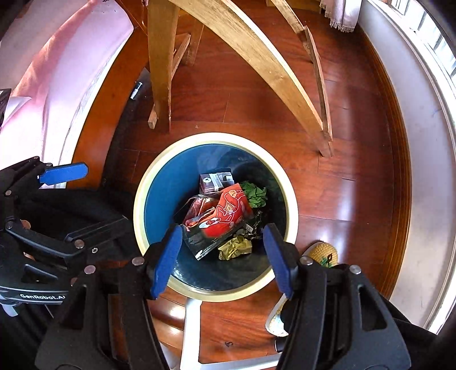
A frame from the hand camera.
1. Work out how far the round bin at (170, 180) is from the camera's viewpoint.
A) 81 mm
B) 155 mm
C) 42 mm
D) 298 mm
D)
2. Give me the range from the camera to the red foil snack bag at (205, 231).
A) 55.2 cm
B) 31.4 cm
B)
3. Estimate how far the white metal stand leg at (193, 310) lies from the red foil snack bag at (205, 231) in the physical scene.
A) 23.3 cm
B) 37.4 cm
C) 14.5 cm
A)
